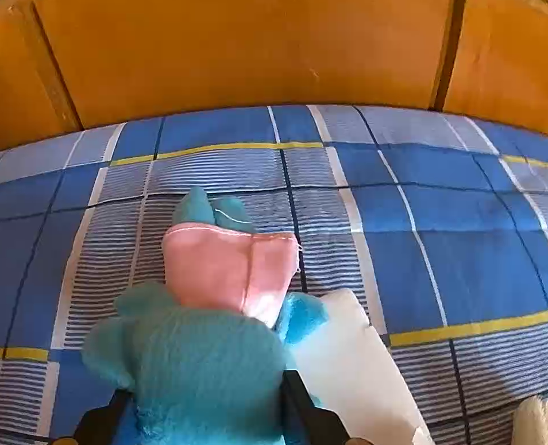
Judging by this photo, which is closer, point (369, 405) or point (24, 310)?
point (369, 405)

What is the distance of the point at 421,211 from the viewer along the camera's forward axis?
0.232m

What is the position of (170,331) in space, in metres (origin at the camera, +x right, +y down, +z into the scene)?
(-0.034, 0.036, 0.111)

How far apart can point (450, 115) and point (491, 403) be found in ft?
0.938

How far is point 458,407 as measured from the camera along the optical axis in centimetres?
14.6

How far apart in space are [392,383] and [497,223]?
0.166 metres

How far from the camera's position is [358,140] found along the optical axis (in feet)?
0.925

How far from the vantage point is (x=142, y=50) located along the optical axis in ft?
0.914

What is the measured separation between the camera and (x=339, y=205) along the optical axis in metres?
0.231

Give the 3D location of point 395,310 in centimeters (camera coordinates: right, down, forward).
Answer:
(6.8, 4.5, 18.2)

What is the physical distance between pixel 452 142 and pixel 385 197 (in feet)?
0.398

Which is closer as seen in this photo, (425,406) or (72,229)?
(425,406)

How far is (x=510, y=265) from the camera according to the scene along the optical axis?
20.6 cm

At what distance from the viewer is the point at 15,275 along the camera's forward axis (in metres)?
0.186

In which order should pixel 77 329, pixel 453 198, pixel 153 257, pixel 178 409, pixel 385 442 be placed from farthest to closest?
pixel 453 198 > pixel 153 257 > pixel 77 329 > pixel 385 442 > pixel 178 409

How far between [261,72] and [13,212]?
9.82 inches

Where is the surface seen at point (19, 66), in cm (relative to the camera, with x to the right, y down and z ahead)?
(-23.1, -16.6, 25.3)

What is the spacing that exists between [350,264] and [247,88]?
8.18 inches

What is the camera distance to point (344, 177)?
25.0 centimetres

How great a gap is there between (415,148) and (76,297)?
0.911 feet

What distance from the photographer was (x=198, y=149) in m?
0.270

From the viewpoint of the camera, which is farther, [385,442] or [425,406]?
[425,406]

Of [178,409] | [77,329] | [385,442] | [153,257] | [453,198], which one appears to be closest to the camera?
[178,409]
